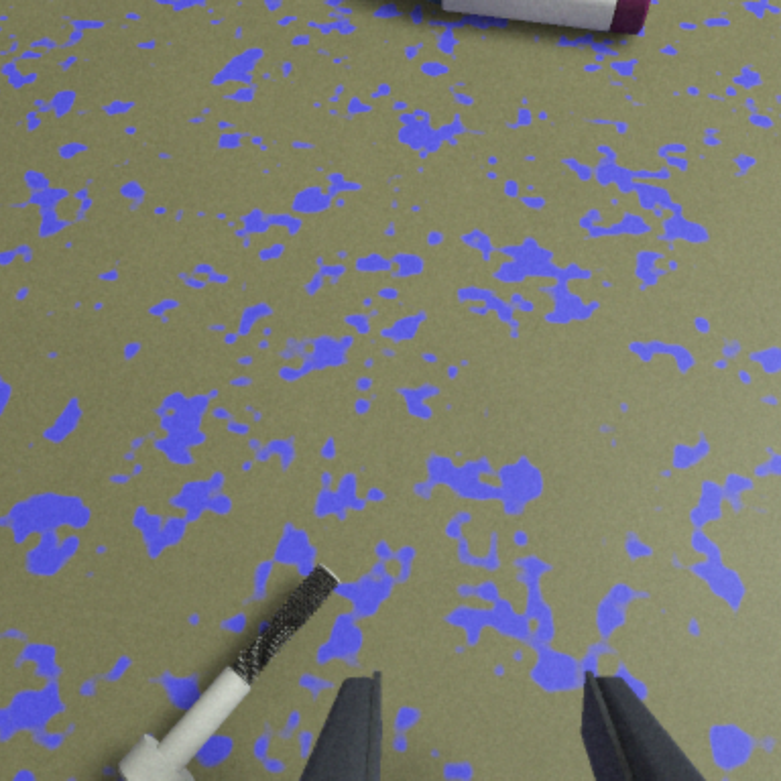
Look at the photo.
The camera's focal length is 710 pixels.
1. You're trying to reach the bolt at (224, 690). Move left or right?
left
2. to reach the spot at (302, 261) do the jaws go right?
no
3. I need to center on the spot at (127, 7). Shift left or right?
left
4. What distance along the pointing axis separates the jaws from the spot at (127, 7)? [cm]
approx. 17.0 centimeters
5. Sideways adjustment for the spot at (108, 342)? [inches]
left: 3.2 inches
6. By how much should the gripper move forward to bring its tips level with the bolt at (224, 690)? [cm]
approx. 1.7 centimeters
